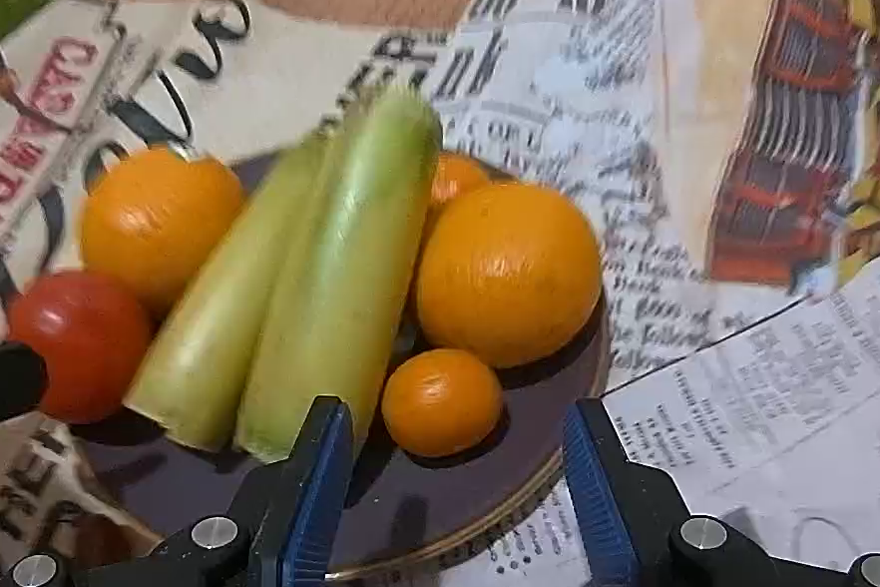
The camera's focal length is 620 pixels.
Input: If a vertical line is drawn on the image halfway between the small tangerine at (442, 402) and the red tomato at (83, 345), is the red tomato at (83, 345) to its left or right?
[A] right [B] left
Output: B
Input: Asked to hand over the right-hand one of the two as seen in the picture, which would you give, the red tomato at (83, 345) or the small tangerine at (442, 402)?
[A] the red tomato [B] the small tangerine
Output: B
